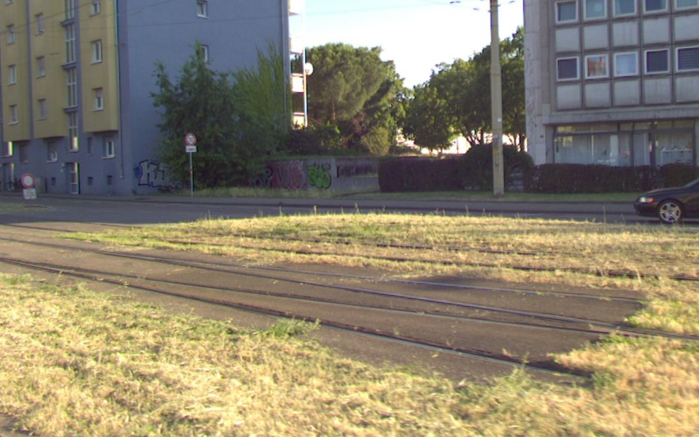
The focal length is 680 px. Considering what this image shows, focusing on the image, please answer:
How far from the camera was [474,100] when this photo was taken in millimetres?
53855

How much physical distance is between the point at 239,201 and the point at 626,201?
16.9 m

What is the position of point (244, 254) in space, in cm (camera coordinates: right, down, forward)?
(-171, 57, 1136)

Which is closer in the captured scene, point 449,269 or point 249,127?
point 449,269

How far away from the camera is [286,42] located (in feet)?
158

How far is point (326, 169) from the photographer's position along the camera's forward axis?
37929 millimetres

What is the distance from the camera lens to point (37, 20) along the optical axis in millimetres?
46271

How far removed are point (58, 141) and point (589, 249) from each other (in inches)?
1680

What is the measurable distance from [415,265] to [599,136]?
28.9 meters

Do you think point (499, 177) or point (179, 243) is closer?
point (179, 243)

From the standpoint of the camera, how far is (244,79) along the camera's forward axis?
45455 millimetres

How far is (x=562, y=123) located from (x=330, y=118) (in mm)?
23090

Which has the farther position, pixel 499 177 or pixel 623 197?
pixel 499 177

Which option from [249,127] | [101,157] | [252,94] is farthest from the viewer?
[252,94]

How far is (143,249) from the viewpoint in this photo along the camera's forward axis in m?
12.8

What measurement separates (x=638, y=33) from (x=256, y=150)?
826 inches

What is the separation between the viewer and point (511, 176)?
95.2 feet

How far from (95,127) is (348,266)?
35353 millimetres

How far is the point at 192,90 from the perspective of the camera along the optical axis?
37.0m

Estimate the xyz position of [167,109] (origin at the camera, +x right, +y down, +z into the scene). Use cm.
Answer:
(-1018, -597, 3844)

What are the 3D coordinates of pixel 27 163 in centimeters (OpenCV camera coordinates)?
(-2274, -386, 4951)

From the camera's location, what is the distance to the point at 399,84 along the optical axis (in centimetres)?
6686

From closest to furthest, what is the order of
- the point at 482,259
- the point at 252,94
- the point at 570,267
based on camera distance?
the point at 570,267 → the point at 482,259 → the point at 252,94
